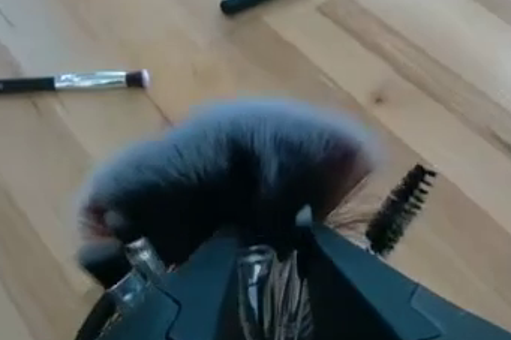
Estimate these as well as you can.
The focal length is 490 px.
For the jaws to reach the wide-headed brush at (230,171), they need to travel 1.1 centimeters to the left, 1.5 centimeters up and 1.0 centimeters forward.
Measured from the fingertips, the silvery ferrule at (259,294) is 1.2 centimeters away.
